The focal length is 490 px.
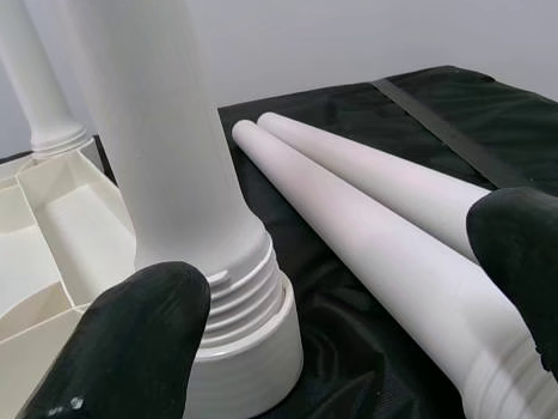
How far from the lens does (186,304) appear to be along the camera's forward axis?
87 mm

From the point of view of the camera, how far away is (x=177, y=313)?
82 mm

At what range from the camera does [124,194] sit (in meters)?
0.155

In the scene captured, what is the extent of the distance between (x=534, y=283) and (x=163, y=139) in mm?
104

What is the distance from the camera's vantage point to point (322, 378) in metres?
0.194

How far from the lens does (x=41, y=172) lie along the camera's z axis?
38.3 cm

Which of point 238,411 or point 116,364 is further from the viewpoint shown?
point 238,411

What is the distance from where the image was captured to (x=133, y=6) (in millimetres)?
128

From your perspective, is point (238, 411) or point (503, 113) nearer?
point (238, 411)

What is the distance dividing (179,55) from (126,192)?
1.78 inches

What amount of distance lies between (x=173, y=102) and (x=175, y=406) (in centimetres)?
8.8

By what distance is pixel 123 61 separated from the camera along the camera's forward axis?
0.132 metres

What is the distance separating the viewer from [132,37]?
13.0cm

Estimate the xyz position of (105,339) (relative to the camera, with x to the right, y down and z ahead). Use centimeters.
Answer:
(-2.4, 1.8, 6.9)

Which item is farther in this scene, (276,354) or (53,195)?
(53,195)

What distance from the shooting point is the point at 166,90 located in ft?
0.450

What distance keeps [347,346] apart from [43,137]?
0.333 m

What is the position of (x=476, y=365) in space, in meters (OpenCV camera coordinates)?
(0.054, 0.043, 0.131)

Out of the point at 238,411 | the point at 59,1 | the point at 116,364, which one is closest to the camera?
the point at 116,364

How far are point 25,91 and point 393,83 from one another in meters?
0.409

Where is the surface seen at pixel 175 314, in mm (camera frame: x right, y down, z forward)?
(-17, 17, 82)

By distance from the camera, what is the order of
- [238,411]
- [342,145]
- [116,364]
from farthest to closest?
[342,145], [238,411], [116,364]

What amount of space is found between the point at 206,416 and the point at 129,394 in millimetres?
125
